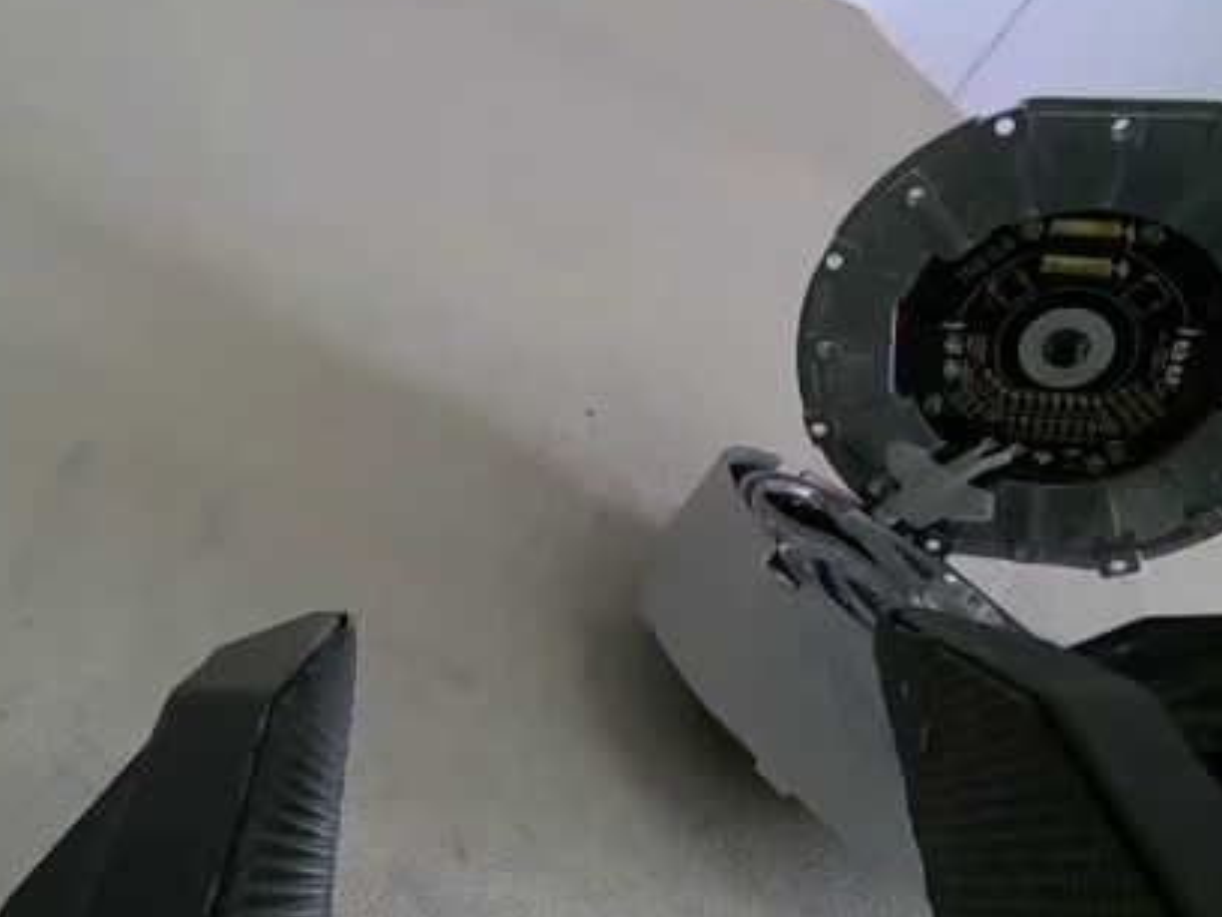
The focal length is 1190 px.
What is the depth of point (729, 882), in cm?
18.2
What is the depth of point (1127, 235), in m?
0.165
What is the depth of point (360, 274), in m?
0.250
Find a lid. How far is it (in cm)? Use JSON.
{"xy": [1091, 325], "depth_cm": 17.2}
